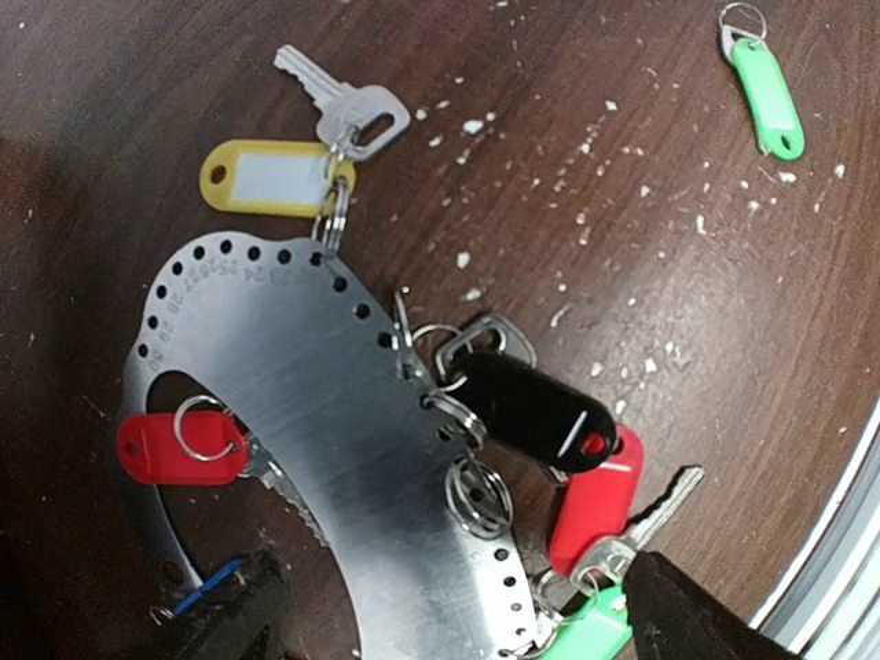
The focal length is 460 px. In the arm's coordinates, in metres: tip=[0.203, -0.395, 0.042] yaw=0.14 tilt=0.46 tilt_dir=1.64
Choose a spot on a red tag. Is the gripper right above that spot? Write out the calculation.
Red tag: at (598, 499)
Where the gripper would land: (455, 535)
Offset right in the image ~ 0.040 m
Offset up in the image ~ 0.007 m
Image right, in the arm's axes = (cos(yaw), sin(yaw)) = (cos(0.14), sin(0.14)) = (0.990, 0.140)
Image up, in the arm's axes = (-sin(yaw), cos(yaw)) = (-0.140, 0.990)
Move = offset right * image right + offset up * image up = 0.040 * (0.990, 0.140) + 0.007 * (-0.140, 0.990) = (0.039, 0.013) m
Goal = tip + move = (0.203, -0.395) + (0.039, 0.013) = (0.242, -0.382) m
Length of the move = sqrt(0.039**2 + 0.013**2) = 0.041 m
Lined up (within 0.02 m)? 0.041 >= 0.02, so no
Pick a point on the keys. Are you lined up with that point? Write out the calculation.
Keys: at (345, 116)
Where the gripper would land: (455, 535)
Offset right in the image ~ -0.032 m
Offset up in the image ~ 0.119 m
Image right, in the arm's axes = (cos(yaw), sin(yaw)) = (cos(0.14), sin(0.14)) = (0.990, 0.140)
Image up, in the arm's axes = (-sin(yaw), cos(yaw)) = (-0.140, 0.990)
Move = offset right * image right + offset up * image up = -0.032 * (0.990, 0.140) + 0.119 * (-0.140, 0.990) = (-0.048, 0.113) m
Goal = tip + move = (0.203, -0.395) + (-0.048, 0.113) = (0.155, -0.282) m
Length of the move = sqrt((-0.048)**2 + 0.113**2) = 0.123 m
Lined up (within 0.02 m)? 0.123 >= 0.02, so no
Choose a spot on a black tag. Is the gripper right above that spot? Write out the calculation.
Black tag: at (530, 404)
Where the gripper would land: (455, 535)
Offset right in the image ~ 0.019 m
Offset up in the image ~ 0.037 m
Image right, in the arm's axes = (cos(yaw), sin(yaw)) = (cos(0.14), sin(0.14)) = (0.990, 0.140)
Image up, in the arm's axes = (-sin(yaw), cos(yaw)) = (-0.140, 0.990)
Move = offset right * image right + offset up * image up = 0.019 * (0.990, 0.140) + 0.037 * (-0.140, 0.990) = (0.014, 0.039) m
Goal = tip + move = (0.203, -0.395) + (0.014, 0.039) = (0.217, -0.356) m
Length of the move = sqrt(0.014**2 + 0.039**2) = 0.041 m
Lined up (within 0.02 m)? 0.041 >= 0.02, so no
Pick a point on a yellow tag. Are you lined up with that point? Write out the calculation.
Yellow tag: at (268, 178)
Where the gripper would land: (455, 535)
Offset right in the image ~ -0.054 m
Offset up in the image ~ 0.100 m
Image right, in the arm's axes = (cos(yaw), sin(yaw)) = (cos(0.14), sin(0.14)) = (0.990, 0.140)
Image up, in the arm's axes = (-sin(yaw), cos(yaw)) = (-0.140, 0.990)
Move = offset right * image right + offset up * image up = -0.054 * (0.990, 0.140) + 0.100 * (-0.140, 0.990) = (-0.067, 0.091) m
Goal = tip + move = (0.203, -0.395) + (-0.067, 0.091) = (0.136, -0.304) m
Length of the move = sqrt((-0.067)**2 + 0.091**2) = 0.113 m
Lined up (within 0.02 m)? 0.113 >= 0.02, so no
